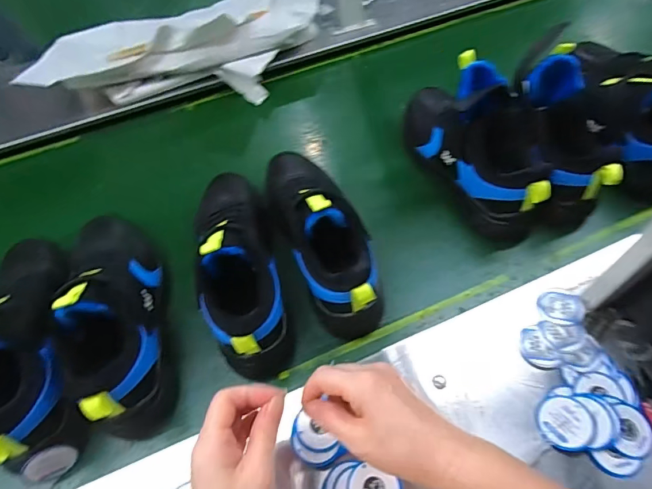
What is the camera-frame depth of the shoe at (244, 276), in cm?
49.8
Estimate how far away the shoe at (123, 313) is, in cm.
46.9
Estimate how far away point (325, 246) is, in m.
0.472
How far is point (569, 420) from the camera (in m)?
0.399
